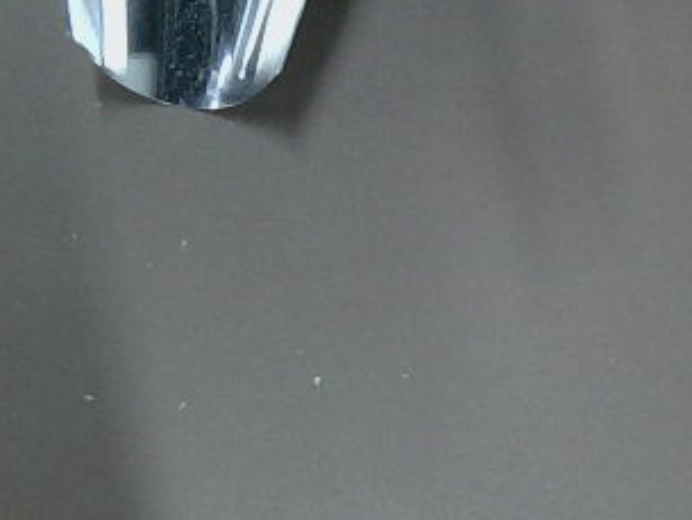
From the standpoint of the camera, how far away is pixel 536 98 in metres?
0.36

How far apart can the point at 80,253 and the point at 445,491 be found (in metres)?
0.15

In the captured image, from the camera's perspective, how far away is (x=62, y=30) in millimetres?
364

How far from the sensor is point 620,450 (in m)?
0.36

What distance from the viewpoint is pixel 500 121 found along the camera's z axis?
36.4 centimetres

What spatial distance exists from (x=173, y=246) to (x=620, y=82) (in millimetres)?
165

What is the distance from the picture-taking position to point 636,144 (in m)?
0.36

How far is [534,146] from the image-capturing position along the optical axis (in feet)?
1.19

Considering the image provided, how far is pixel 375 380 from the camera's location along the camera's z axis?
361 millimetres

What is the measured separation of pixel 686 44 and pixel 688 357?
11.0 centimetres

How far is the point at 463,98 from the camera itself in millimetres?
364

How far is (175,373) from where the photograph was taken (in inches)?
14.22

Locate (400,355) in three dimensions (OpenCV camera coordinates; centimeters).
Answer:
(1.9, 3.3, 36.2)

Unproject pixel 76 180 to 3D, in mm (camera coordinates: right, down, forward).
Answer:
(-91, -27, 362)

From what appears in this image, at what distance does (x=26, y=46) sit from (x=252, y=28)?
7.9 cm

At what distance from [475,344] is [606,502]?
2.87 inches

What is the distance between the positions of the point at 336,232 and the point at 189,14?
8.6 centimetres

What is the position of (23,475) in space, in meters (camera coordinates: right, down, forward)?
(-0.108, 0.073, 0.360)
